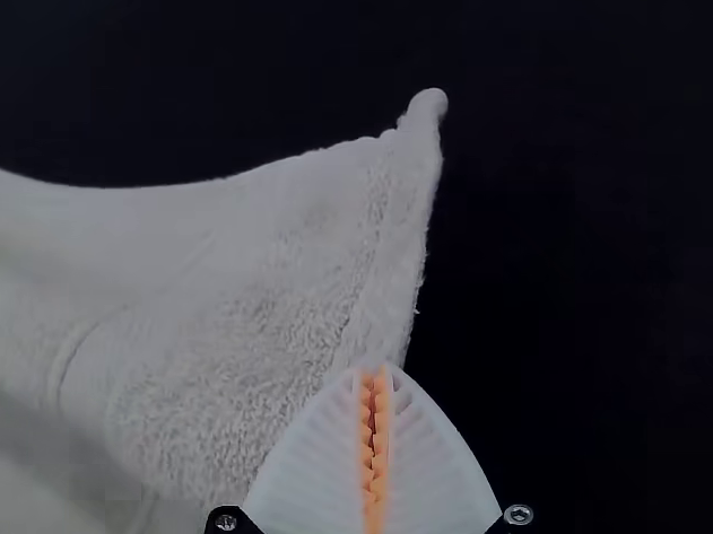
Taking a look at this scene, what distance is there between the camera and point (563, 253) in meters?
0.19

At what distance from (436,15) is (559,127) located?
93mm

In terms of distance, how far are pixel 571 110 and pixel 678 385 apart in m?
0.11

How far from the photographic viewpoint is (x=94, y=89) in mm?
325

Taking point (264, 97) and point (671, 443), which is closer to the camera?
point (671, 443)

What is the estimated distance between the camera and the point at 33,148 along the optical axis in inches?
12.66

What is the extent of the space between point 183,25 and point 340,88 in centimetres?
13.2

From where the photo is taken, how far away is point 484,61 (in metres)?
0.24

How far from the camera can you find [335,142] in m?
0.25

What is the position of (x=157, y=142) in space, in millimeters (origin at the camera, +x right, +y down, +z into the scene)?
(-95, -60, 279)

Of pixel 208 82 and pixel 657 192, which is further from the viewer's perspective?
pixel 208 82

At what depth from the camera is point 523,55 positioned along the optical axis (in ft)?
0.79

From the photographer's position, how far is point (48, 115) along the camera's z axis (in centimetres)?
33.4

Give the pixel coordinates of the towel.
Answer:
[257,299]

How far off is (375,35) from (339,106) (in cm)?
4.8

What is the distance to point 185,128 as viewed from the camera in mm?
278

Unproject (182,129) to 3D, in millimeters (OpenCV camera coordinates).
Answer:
(-82, -66, 279)

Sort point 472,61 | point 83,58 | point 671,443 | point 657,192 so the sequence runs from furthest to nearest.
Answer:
point 83,58 > point 472,61 > point 657,192 > point 671,443
